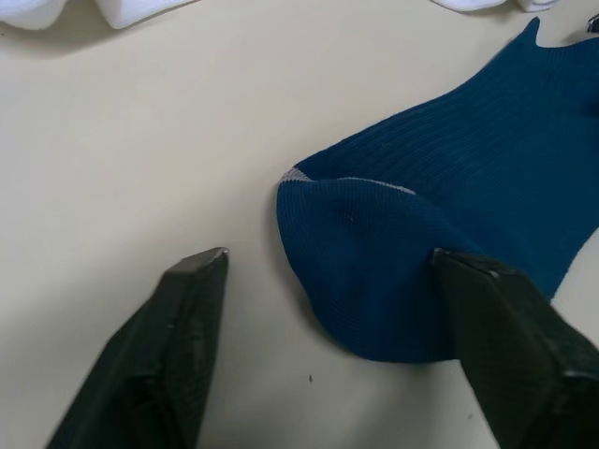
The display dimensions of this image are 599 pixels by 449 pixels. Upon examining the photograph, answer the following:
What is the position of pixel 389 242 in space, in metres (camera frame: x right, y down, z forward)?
(0.023, 0.005, 0.094)

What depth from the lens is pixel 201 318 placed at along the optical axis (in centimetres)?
7.0

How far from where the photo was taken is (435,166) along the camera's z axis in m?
0.113

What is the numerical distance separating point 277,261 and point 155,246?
3.5cm

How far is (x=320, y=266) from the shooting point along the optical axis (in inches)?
3.50

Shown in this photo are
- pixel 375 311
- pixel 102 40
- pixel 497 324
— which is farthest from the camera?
pixel 102 40

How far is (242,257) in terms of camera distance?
0.107 meters

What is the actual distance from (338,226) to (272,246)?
25 millimetres

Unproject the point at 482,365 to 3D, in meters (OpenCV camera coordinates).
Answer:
(0.035, 0.027, 0.069)

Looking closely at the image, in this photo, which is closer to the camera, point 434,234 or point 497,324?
point 497,324

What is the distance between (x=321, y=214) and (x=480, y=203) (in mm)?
53

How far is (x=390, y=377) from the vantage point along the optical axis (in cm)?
9.8

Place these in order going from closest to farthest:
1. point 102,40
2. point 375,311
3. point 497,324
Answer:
point 497,324
point 375,311
point 102,40

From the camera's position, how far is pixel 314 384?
9.4 centimetres

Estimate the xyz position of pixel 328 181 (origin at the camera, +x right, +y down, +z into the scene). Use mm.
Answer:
(8, -11, 96)

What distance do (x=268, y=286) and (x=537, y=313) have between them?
65 millimetres

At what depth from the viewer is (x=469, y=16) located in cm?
20.6

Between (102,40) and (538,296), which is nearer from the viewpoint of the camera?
(538,296)

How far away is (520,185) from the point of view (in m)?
0.121

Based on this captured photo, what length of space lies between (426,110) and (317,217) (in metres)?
0.063

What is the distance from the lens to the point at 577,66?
0.160 meters

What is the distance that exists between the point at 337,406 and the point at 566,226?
9.3cm

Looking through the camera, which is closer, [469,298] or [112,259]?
[469,298]
